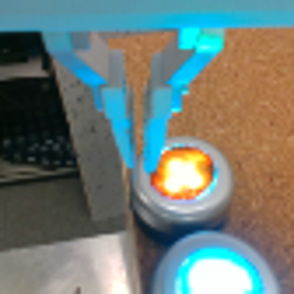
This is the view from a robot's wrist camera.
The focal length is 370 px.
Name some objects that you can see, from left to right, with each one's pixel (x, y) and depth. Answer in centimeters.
black keyboard: [33, 127], 175.6 cm
silver metal plate: [96, 264], 69.0 cm
round silver push light: [190, 187], 22.7 cm
round silver push light: [197, 264], 19.4 cm

